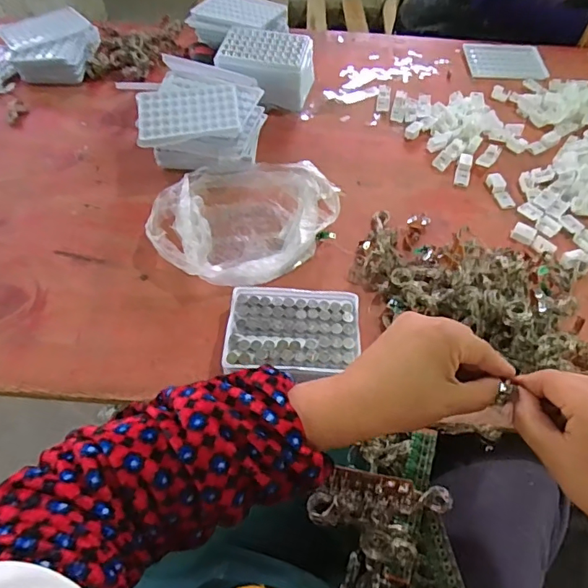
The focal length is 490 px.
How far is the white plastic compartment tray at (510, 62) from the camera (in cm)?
83.1
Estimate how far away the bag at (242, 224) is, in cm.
57.3
